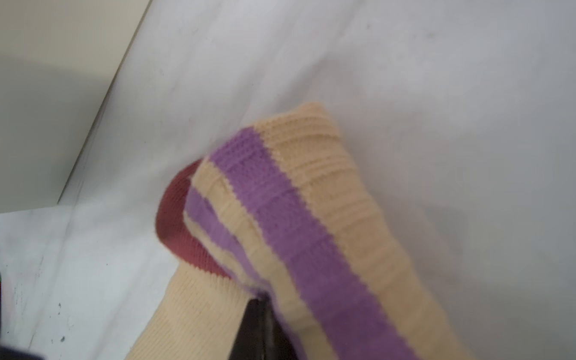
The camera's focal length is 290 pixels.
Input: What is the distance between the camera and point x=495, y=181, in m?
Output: 0.073
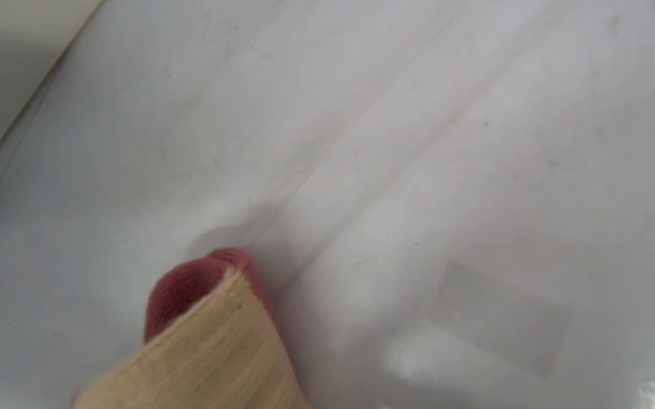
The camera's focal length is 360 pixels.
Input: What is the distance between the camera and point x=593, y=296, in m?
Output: 0.075
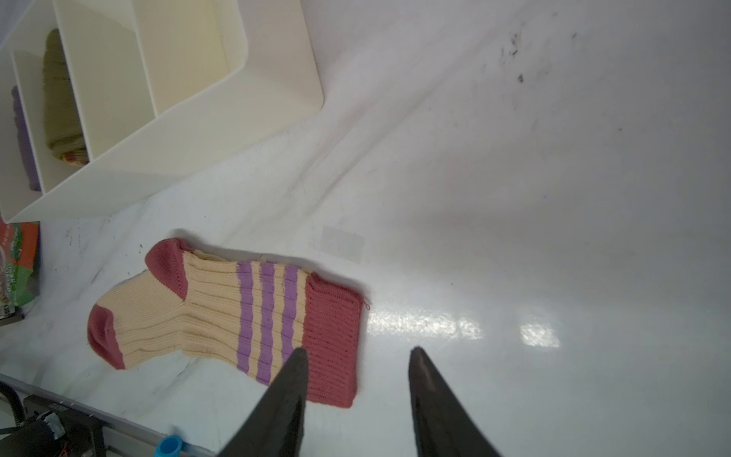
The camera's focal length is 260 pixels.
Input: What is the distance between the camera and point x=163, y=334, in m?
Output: 0.250
